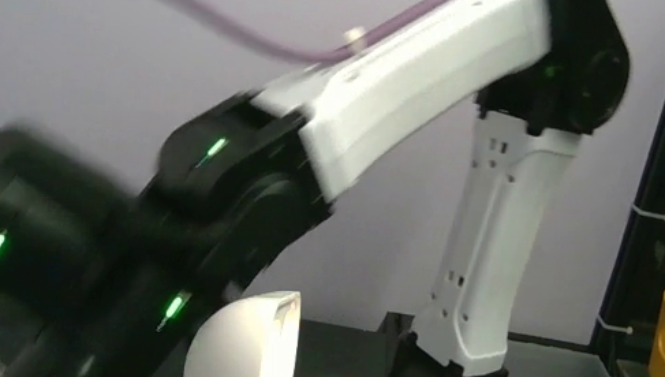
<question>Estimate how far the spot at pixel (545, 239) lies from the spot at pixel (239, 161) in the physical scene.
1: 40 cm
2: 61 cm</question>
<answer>2</answer>
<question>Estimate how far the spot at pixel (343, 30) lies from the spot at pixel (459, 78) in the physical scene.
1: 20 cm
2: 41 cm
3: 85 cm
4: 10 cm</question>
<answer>2</answer>
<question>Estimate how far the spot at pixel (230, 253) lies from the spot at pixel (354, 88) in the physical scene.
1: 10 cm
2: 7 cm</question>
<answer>1</answer>
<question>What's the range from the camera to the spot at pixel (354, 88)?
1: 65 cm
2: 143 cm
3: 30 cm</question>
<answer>3</answer>
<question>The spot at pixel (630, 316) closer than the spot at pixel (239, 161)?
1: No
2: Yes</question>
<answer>1</answer>
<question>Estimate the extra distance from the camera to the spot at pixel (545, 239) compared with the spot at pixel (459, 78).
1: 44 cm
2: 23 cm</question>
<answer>1</answer>
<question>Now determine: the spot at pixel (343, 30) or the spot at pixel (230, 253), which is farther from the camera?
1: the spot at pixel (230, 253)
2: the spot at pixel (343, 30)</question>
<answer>2</answer>
